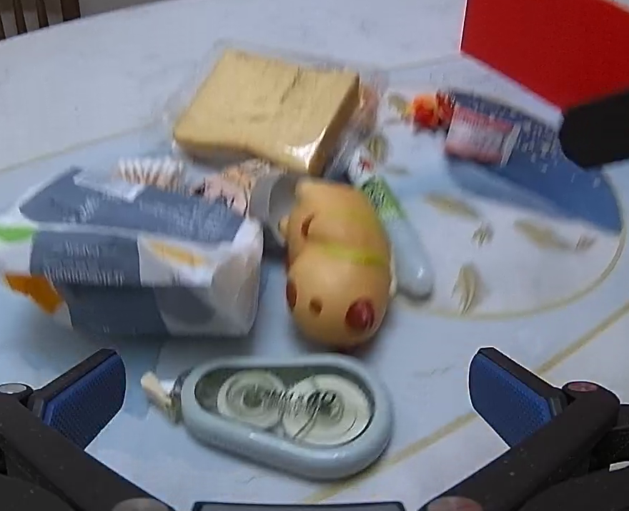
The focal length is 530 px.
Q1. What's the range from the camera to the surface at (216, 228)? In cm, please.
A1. 22.5 centimeters

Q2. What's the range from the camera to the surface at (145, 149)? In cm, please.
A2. 34.4 centimeters

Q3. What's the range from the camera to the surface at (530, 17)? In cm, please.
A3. 38.7 centimeters

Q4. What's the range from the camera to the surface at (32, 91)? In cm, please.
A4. 41.2 centimeters

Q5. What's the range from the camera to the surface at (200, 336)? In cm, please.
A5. 23.5 centimeters

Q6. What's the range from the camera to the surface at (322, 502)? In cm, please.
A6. 18.1 centimeters

